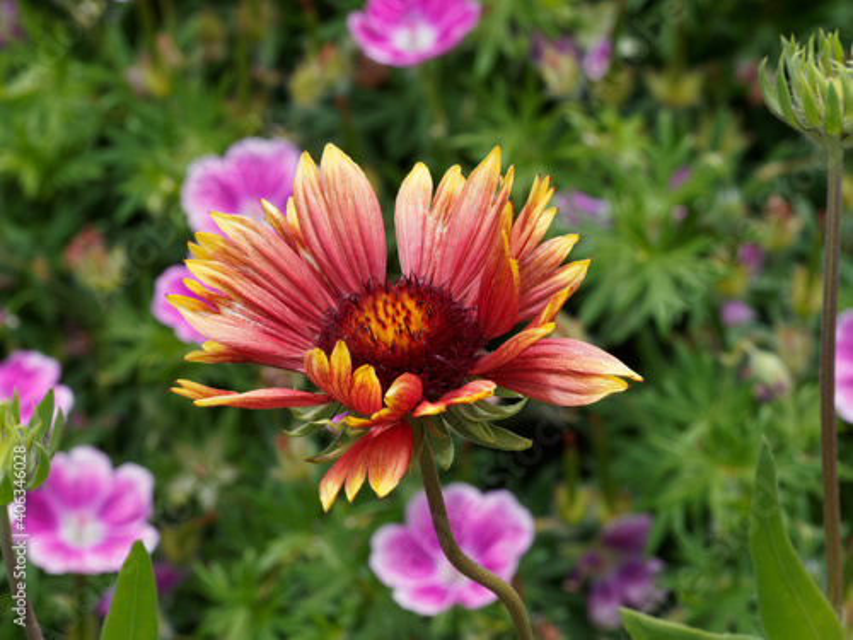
**How much is the width of the pink flower at pixel (475, 538)? Answer in cm. No need to be exact.**
3

**how long is the gaillardia flower at pixel (388, 320) actually, not in the image
Answer in cm. No need to be exact.**
7

**Who's farther from the camera here, the pink flower at pixel (475, 538) or the flower disc florets at pixel (406, 333)?**
pink flower

**Depth estimate for the green flower stem at pixel (831, 381), please. Answer in cm. No need to be exact.**
25

